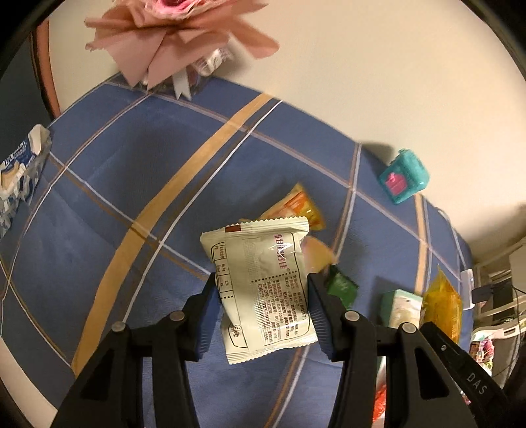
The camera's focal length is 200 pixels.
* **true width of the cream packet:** 0.048 m.
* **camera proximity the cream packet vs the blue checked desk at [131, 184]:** The cream packet.
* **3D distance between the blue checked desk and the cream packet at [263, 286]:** 0.225 m.
